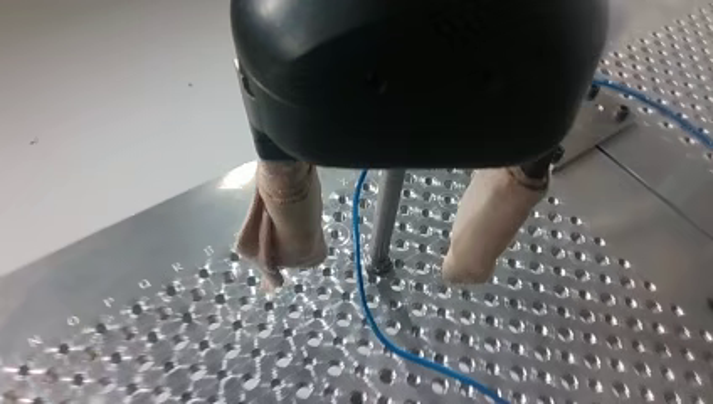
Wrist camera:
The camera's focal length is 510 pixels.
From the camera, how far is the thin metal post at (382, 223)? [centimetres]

About 27.2cm

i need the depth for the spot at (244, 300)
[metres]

About 0.294m

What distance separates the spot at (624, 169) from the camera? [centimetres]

About 37.7cm

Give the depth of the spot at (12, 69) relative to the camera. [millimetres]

About 389mm

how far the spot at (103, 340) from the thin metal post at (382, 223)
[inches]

About 6.4in

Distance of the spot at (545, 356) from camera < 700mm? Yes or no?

Yes

